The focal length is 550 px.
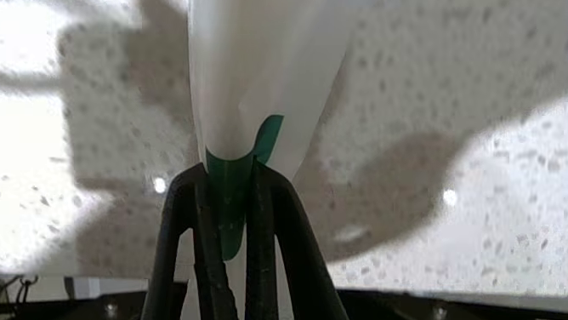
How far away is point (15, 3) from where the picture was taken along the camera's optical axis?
5.92 inches

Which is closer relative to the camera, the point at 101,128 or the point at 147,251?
the point at 101,128

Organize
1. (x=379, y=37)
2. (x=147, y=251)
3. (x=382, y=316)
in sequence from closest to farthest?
(x=379, y=37) < (x=147, y=251) < (x=382, y=316)

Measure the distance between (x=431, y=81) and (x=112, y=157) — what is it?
0.314ft

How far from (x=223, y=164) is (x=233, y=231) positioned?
1.6cm

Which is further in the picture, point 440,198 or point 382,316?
point 382,316

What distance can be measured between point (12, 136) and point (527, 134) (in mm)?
156

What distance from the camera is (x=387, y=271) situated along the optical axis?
7.96 inches

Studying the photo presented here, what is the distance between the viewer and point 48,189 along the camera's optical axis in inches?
6.72

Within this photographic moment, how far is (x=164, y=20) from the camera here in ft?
0.50

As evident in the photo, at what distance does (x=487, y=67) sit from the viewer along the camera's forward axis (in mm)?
167

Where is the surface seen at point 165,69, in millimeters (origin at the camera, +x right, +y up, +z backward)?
(-34, 26, -157)

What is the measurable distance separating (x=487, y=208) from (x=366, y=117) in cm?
5.5

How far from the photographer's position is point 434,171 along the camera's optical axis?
183 mm

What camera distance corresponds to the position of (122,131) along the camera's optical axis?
0.538 ft

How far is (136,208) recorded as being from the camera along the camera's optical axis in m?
0.18

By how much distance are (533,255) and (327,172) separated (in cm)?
8.1

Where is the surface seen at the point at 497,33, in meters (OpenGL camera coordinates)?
(0.055, 0.033, -0.162)

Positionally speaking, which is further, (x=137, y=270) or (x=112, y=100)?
(x=137, y=270)

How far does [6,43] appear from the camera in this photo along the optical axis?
0.506 ft

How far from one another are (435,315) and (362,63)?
0.24m

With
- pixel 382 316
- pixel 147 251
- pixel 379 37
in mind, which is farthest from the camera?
pixel 382 316

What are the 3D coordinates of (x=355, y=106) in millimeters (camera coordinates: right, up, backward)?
(20, 15, -168)
